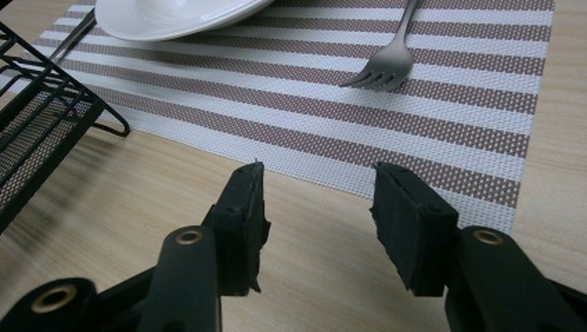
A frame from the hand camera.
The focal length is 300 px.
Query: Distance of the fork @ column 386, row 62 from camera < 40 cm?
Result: Yes
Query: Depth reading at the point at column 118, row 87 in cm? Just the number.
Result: 23.3
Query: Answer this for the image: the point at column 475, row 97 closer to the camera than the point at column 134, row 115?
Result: Yes
